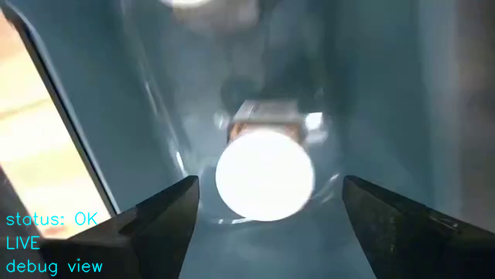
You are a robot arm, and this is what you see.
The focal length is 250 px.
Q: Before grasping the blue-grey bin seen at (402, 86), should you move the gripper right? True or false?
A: True.
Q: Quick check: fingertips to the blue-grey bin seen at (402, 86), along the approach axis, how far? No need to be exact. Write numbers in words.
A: Ten centimetres.
